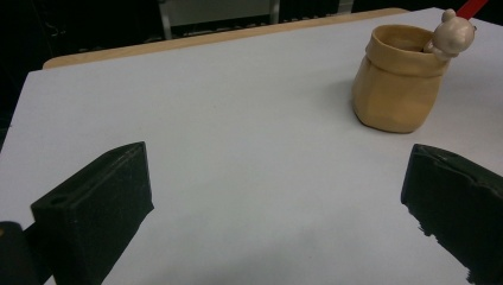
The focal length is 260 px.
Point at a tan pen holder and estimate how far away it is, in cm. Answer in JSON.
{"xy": [400, 73], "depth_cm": 21.8}
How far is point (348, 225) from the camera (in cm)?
18.0
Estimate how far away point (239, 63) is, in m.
0.366
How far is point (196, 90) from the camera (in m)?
0.311
